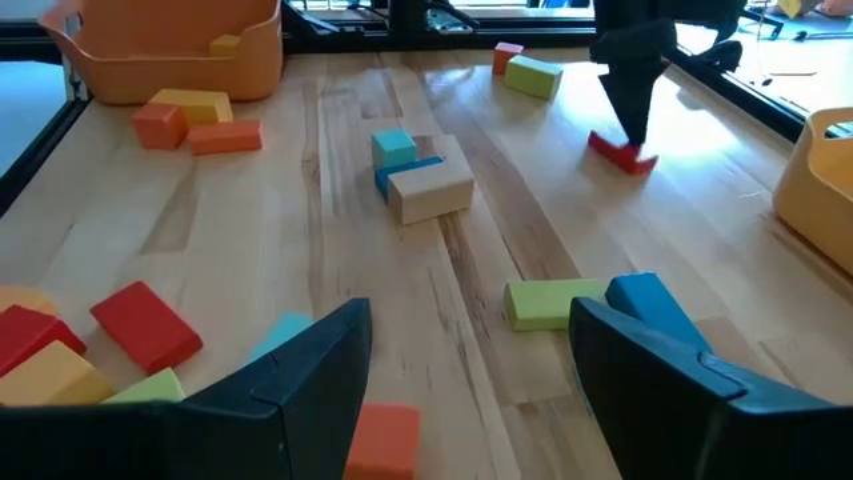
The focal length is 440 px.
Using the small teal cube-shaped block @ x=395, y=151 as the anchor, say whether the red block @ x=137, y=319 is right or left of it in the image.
left
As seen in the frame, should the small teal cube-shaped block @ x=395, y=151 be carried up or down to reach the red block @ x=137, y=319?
down
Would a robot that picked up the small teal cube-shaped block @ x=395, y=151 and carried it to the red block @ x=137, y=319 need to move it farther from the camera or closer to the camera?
closer
